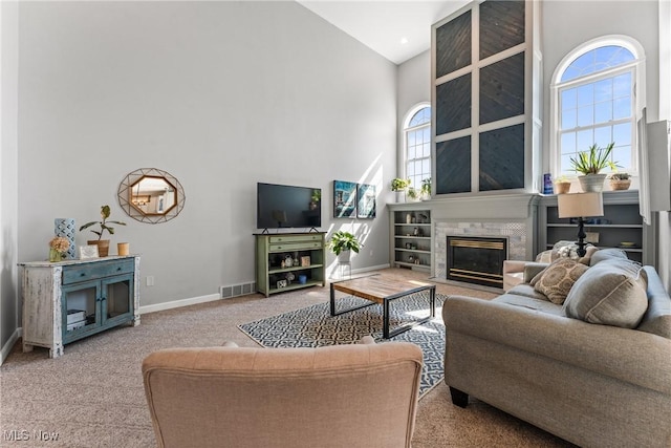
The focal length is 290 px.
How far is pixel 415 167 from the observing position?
6.73 m

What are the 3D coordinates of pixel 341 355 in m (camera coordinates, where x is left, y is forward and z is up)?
(-0.01, 0.71, -0.32)

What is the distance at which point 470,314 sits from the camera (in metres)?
1.64

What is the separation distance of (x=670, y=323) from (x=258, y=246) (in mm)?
4166

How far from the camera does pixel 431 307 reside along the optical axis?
3.26 meters

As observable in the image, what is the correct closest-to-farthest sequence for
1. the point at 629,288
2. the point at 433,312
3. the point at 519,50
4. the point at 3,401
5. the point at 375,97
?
1. the point at 629,288
2. the point at 3,401
3. the point at 433,312
4. the point at 519,50
5. the point at 375,97

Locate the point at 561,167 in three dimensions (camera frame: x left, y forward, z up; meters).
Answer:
(-3.60, 4.59, 0.90)

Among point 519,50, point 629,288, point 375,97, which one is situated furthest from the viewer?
point 375,97

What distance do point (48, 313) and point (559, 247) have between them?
5.22 metres

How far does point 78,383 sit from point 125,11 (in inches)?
154

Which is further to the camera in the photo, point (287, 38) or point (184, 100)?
point (287, 38)

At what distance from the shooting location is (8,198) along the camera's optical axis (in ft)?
8.15

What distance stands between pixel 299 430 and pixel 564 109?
5898mm

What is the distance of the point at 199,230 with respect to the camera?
3941mm

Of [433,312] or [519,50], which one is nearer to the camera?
[433,312]

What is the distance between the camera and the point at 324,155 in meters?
5.43

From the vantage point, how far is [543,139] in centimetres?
469

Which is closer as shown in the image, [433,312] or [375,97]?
[433,312]

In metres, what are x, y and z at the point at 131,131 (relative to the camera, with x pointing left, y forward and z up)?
(2.42, 3.41, 1.09)

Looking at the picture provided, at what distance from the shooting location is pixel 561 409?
1.35m

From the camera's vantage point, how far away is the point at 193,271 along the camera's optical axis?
12.8ft

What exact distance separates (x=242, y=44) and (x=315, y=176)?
2.31 meters

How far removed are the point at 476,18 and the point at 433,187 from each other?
9.65 feet
